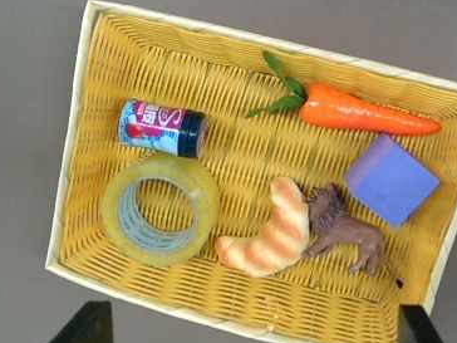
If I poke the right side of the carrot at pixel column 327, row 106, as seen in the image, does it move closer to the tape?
Yes
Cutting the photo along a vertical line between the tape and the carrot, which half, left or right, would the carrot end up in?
Right
